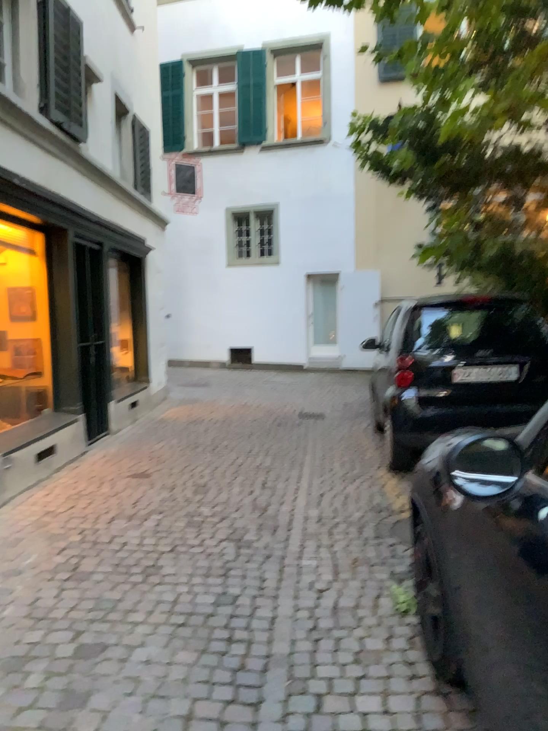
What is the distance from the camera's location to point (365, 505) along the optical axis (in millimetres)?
4207

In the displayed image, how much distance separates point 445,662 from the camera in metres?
2.29

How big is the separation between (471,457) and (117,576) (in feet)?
7.46

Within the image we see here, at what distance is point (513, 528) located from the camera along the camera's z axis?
4.54 ft

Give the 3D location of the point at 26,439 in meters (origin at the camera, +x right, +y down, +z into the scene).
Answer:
(-1.92, 0.64, 4.71)

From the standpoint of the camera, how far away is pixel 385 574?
10.2 feet

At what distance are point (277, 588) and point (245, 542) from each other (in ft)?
2.02

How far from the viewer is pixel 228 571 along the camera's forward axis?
3174mm

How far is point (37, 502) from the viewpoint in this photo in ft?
13.9

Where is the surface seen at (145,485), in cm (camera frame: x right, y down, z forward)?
(-99, 99, 470)

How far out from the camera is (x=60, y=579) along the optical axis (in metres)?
3.07

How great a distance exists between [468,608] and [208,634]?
1191 mm

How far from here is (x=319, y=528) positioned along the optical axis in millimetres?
3801

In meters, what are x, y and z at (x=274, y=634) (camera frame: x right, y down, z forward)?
(0.00, 1.17, 2.57)

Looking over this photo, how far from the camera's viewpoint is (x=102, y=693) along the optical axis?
2172mm

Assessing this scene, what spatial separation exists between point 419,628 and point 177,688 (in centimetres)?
101
